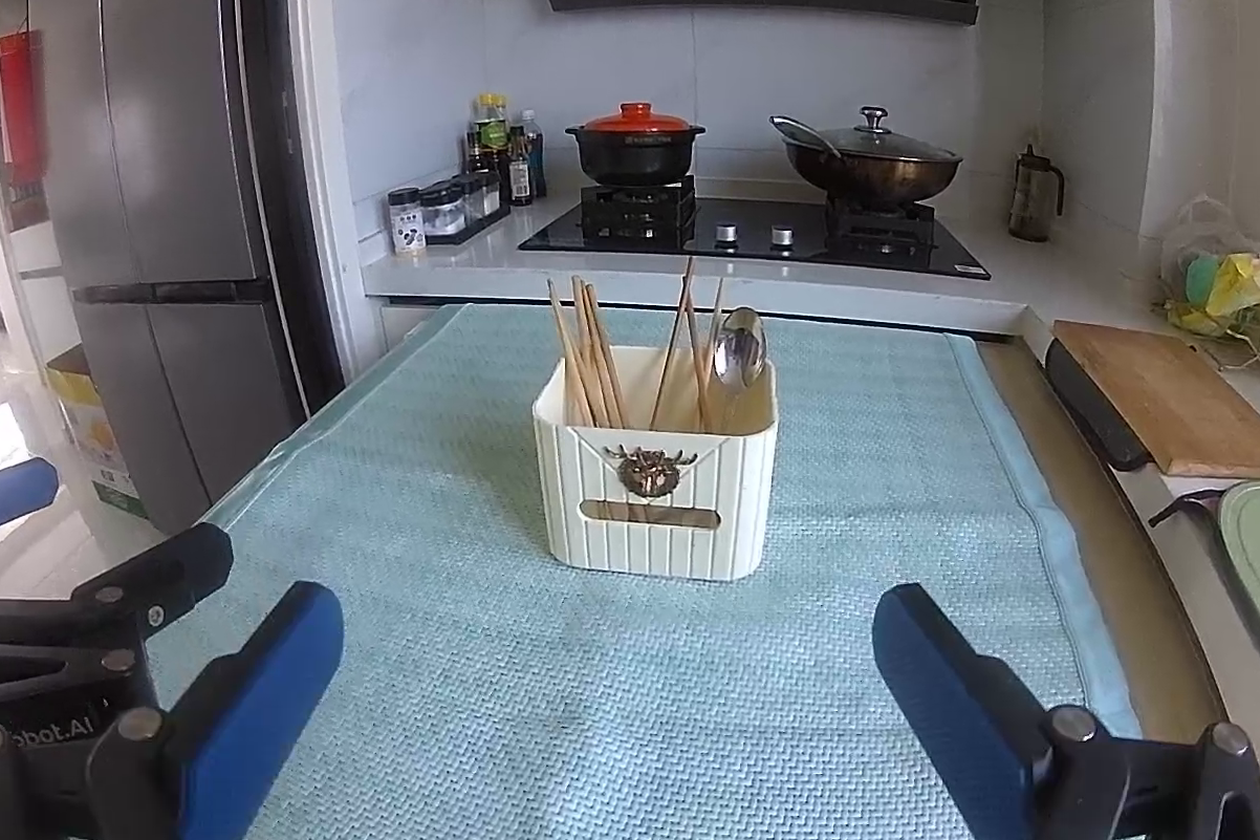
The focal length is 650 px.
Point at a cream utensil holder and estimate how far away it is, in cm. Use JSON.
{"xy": [676, 499], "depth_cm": 42.0}
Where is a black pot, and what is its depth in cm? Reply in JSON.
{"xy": [635, 158], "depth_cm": 106.4}
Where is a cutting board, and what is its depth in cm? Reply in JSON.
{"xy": [1159, 385], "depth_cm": 49.5}
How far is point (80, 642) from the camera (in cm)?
8.9
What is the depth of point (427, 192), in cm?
106.8
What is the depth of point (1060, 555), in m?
0.423
